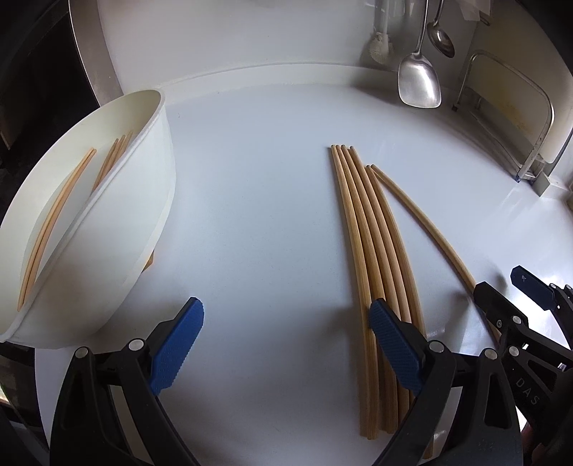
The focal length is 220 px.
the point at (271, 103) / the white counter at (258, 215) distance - 20.1 centimetres.
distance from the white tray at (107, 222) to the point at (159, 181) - 5.4 centimetres.
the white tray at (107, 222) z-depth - 8.3 centimetres.
